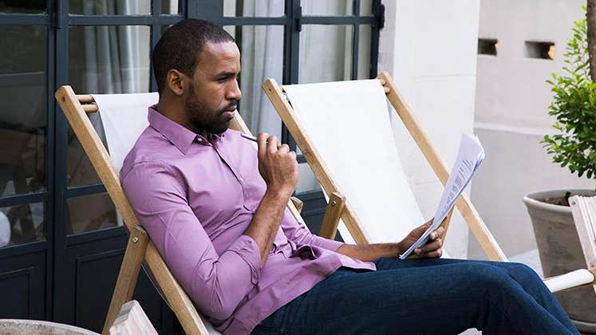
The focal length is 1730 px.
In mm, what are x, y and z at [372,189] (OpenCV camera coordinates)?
(281, 83, 6539)

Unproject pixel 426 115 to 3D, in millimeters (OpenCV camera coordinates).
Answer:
(628, -256, 8458)

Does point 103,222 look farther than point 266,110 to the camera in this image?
No

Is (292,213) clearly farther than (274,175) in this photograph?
Yes

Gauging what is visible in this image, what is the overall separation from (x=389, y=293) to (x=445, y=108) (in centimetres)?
430

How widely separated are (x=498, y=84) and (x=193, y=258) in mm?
10249

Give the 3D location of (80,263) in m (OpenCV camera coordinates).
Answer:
(-0.77, 0.34, 6.12)

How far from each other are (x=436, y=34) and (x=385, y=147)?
177cm

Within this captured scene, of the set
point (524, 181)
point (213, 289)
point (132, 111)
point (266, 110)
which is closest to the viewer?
point (213, 289)

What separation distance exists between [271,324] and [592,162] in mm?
3797

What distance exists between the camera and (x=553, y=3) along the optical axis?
45.2ft

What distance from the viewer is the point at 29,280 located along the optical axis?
19.2 ft

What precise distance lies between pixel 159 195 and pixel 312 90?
2094 mm

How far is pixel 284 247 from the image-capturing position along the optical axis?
4.96 m

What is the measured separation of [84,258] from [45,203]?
30 cm

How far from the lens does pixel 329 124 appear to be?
21.3 ft

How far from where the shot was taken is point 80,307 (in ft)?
20.2

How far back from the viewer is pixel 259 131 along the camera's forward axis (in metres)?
7.47

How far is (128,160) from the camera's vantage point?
4741 mm

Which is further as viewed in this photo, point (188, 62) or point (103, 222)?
point (103, 222)

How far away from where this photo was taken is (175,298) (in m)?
4.50

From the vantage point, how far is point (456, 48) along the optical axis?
8.66 m

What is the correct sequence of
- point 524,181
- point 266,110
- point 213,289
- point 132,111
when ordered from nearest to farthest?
point 213,289, point 132,111, point 266,110, point 524,181
